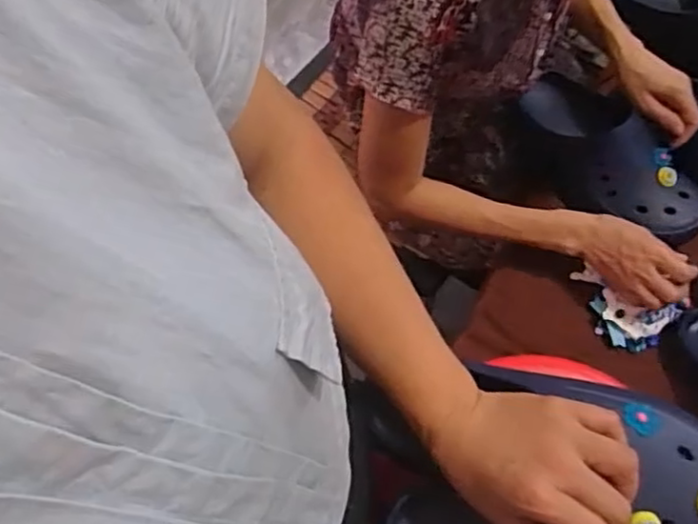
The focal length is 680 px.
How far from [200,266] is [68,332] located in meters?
0.049

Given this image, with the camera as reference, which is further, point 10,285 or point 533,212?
point 533,212

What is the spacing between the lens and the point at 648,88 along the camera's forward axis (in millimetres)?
780

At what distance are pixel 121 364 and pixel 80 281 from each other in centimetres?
2.6

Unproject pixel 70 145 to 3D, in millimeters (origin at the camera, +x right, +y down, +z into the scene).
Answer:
(-74, -31, 182)

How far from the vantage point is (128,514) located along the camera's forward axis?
19.3 cm

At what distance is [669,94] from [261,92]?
1.918 ft

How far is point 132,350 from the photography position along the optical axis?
189 millimetres

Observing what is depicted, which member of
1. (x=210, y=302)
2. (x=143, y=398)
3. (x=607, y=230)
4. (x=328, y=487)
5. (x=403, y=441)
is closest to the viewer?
(x=143, y=398)

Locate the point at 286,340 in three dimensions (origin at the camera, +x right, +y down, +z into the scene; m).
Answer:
(-0.022, 0.028, 0.245)

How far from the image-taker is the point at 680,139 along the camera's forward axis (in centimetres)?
77.6

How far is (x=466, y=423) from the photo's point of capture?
428 mm

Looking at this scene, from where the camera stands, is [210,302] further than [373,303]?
No

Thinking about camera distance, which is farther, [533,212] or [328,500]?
[533,212]

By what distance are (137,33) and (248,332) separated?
0.327 feet

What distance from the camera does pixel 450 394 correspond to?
435 millimetres

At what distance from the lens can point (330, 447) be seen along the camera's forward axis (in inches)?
12.15

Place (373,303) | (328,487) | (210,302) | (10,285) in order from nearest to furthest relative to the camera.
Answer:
1. (10,285)
2. (210,302)
3. (328,487)
4. (373,303)

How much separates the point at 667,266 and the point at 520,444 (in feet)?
1.346

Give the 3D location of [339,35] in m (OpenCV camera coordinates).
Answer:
(-0.011, -0.271, 0.802)

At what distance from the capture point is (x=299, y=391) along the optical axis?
10.41 inches

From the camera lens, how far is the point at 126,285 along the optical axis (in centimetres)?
18.7
